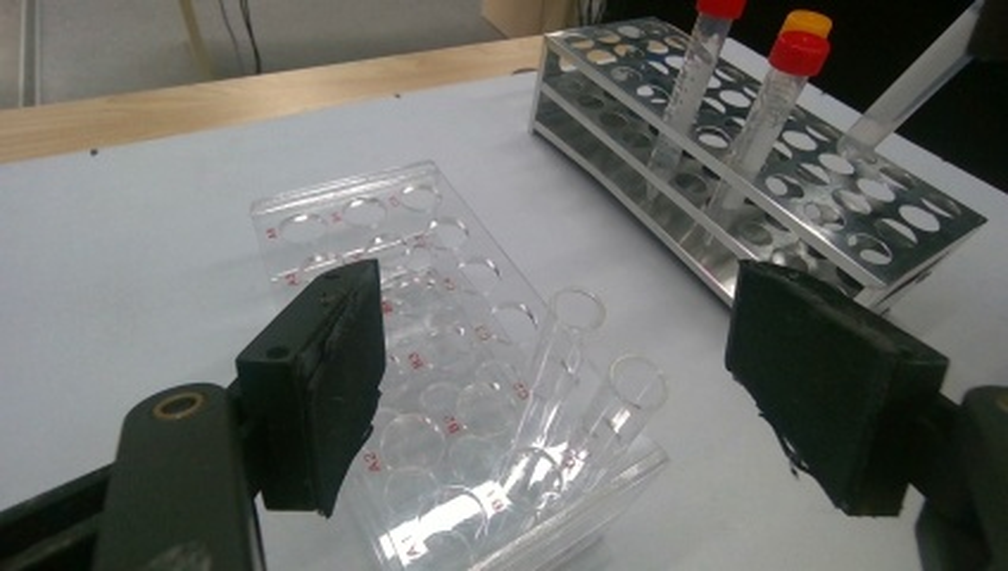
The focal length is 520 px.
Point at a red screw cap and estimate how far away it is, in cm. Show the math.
Pixel: (799, 53)
Opposite edges: (775, 45), (823, 61)
Apparent size = sqrt((823 - 775)**2 + (61 - 45)**2) = 51 px
True size ~ 2.0 cm
Distance from the camera = focal length * true size / apparent size = 520 * 2.0 / 51 = 20.4 cm
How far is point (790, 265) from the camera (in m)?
0.253
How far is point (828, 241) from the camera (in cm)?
22.4
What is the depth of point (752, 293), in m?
0.093
